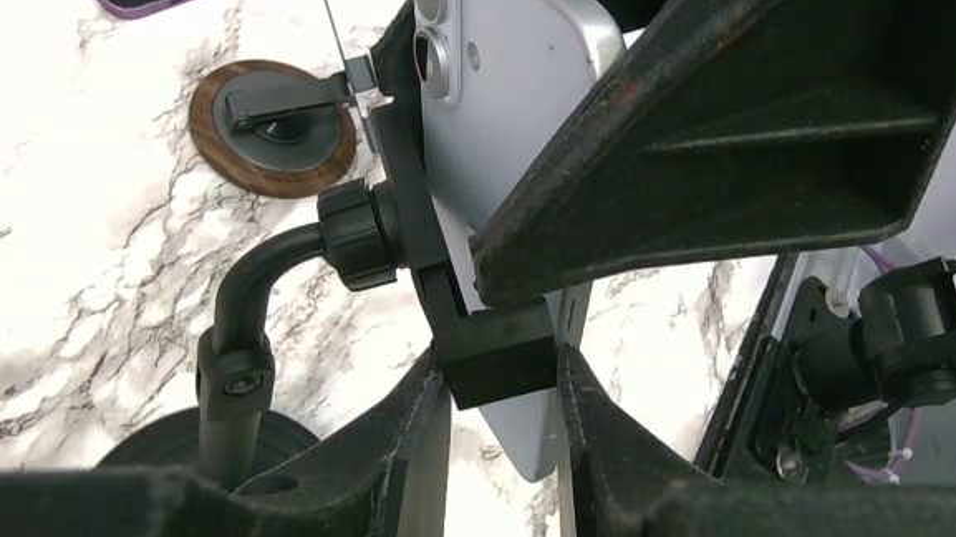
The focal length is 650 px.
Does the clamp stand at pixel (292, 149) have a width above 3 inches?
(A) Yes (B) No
(A)
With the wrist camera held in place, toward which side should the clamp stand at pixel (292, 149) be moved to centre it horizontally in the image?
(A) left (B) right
(B)
